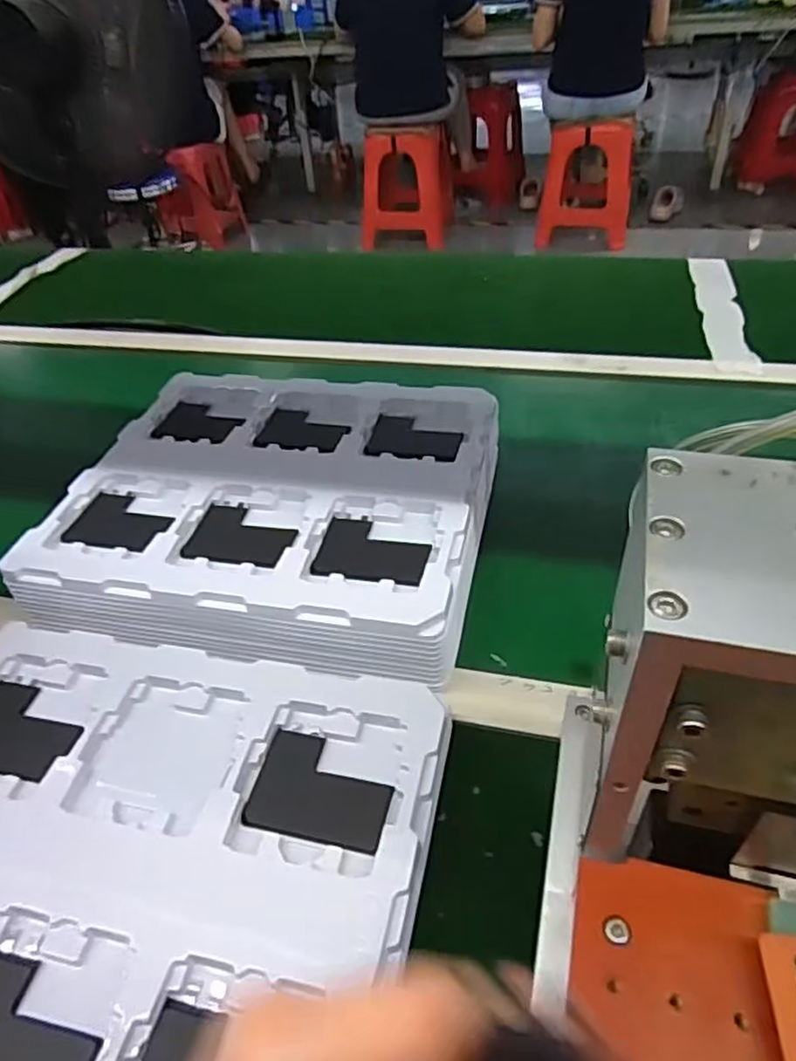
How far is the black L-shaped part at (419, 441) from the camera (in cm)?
55.8
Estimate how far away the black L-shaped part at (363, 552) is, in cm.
46.5
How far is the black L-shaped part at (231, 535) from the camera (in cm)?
48.8
